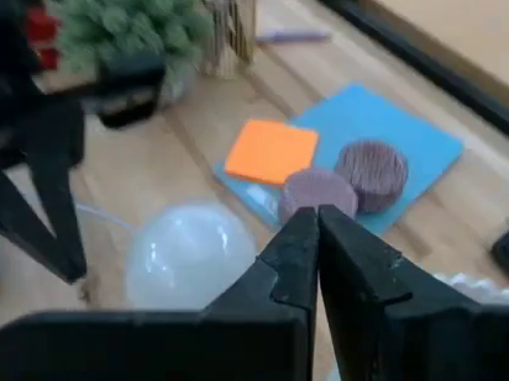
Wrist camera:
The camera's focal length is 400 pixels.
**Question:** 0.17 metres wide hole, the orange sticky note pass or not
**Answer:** Yes.

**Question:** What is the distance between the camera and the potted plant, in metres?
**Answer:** 0.350

